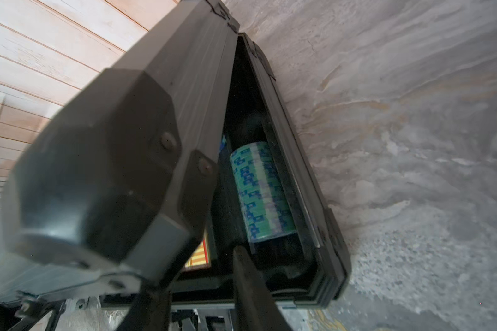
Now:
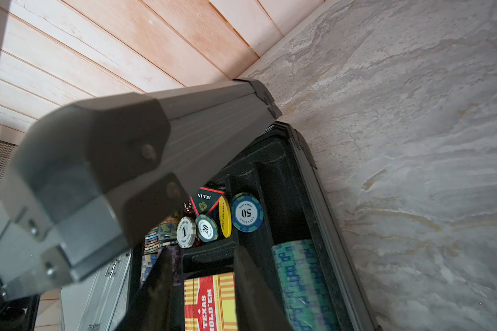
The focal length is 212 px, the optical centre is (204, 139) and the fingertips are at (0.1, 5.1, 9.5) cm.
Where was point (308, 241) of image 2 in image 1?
[263, 143]
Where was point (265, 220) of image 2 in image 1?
[226, 138]
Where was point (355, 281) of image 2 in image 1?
[310, 178]
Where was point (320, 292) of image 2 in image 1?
[273, 185]
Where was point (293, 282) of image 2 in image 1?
[247, 181]
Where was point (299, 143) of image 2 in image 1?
[256, 52]
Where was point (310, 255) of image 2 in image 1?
[264, 154]
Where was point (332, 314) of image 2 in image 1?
[284, 202]
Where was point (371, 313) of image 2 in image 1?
[323, 201]
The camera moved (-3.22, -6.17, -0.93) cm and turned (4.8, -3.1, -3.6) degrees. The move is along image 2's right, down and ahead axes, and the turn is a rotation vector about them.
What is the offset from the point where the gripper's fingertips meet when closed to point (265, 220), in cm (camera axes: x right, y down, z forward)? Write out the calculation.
In image 1: (226, 138)
Lens distortion: small, but non-square pixels can throw off triangulation
Depth ~ 23.0 cm
Right of the camera ~ 6.7 cm
Down from the camera ~ 8.2 cm
Offset = (right, down, depth) - fingertips = (6.7, 8.2, 23.0) - (0.1, 5.1, 9.5) = (6.6, 3.1, 13.5) cm
Would the fingertips close on that exact spot? no
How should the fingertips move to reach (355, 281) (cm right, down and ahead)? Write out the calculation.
In image 1: (310, 178)
Lens distortion: small
With the camera's turn undone = (310, 178) rotated by (-4.8, 3.1, 3.6) degrees = (324, 205)
Disparity in y = 205 - 281 = -76 px
Pixels from centre = 205 - 139 = 66 px
Depth = (focal length * move down - pixels from centre * move ahead) / disparity = (212 * (-6.17) - 66 * (-0.93)) / (-76) = (-1308.04 - (-61.38)) / (-76) = -1246.66 / (-76) = 16.4 cm
Right of the camera ~ 11.8 cm
Down from the camera ~ 10.3 cm
Offset = (right, down, depth) - fingertips = (11.8, 10.3, 16.4) - (0.1, 5.1, 9.5) = (11.7, 5.2, 6.9) cm
Would the fingertips close on that exact spot? no
